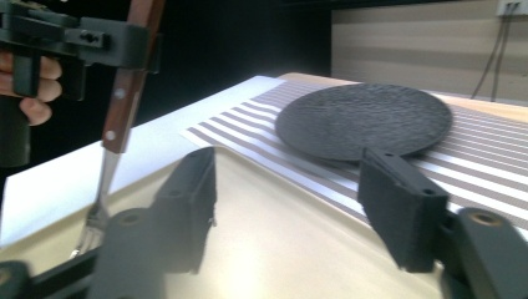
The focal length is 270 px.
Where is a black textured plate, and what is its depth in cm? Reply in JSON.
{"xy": [387, 117], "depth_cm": 34.6}
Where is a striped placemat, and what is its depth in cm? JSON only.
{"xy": [476, 163], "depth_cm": 26.0}
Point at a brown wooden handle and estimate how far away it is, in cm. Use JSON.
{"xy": [117, 131], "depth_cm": 18.4}
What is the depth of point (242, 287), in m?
0.19
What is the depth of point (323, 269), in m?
0.19
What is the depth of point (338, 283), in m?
0.18
